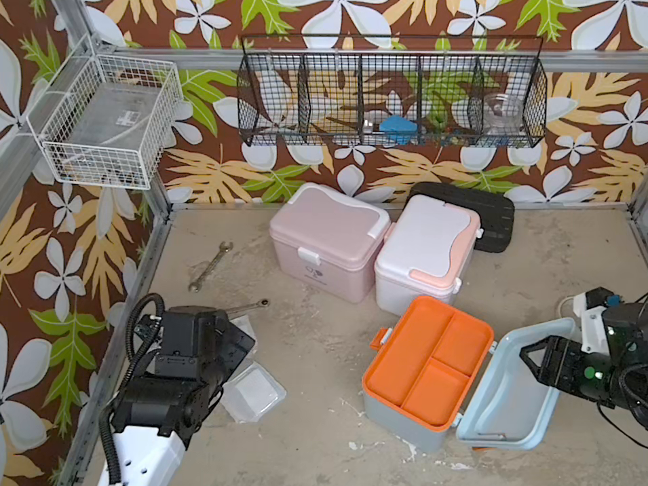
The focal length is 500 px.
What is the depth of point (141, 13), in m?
0.901
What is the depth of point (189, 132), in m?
1.098
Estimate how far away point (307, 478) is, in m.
0.837
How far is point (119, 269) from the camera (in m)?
1.084
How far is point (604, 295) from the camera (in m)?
0.663
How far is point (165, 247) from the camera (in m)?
1.158
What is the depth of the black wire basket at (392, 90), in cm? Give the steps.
Real size ≈ 21.1 cm
Edge pixels: (392, 35), (392, 145)
Size in the image = 145 − 35 = 110 px
Distance from the camera = focal length × real size / size in the image = 500 × 21.1 / 110 = 95.9 cm
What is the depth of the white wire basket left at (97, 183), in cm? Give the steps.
Real size ≈ 16.1 cm
Edge pixels: (45, 179), (149, 187)
Size in the image = √((149 − 45)² + (187 − 179)²) = 104 px
Distance from the camera = focal length × real size / size in the image = 500 × 16.1 / 104 = 77.4 cm
